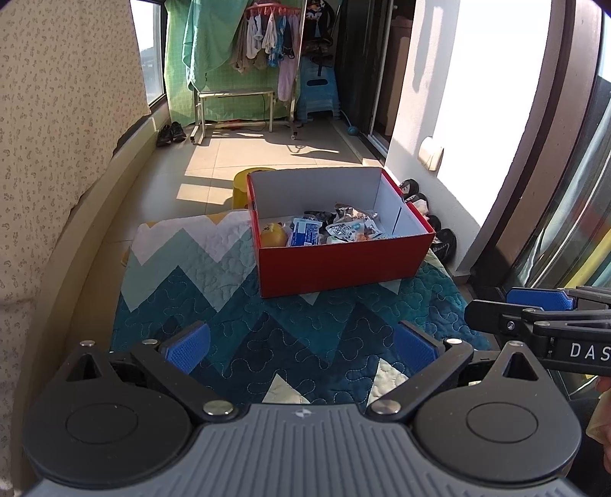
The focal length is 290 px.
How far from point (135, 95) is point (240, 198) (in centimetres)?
80.9

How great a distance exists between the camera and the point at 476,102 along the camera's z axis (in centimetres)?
68.0

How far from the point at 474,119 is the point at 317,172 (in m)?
0.611

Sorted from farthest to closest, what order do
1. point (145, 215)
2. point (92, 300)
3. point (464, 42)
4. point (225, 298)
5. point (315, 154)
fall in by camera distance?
point (315, 154) → point (145, 215) → point (92, 300) → point (464, 42) → point (225, 298)

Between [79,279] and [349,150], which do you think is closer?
[79,279]

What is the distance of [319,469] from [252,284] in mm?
426

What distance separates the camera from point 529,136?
53.7 centimetres

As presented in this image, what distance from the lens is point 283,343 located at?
0.387 metres

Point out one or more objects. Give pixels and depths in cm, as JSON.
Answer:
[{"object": "blue-and-white printed packet", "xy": [304, 232], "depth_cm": 46.7}, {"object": "tiled balcony floor", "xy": [244, 153], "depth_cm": 166.8}]

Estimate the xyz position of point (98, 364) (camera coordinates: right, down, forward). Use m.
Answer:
(-0.062, 0.034, 0.066)

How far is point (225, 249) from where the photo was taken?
1.677 ft

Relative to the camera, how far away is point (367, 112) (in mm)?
1767

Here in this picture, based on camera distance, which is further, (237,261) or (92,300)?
(92,300)

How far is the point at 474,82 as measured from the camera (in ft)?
2.157

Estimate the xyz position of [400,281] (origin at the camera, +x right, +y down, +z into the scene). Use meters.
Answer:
(0.174, 0.046, 0.483)

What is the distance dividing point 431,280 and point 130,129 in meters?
1.733

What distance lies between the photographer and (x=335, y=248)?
385mm

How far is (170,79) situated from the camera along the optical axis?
169.0 centimetres
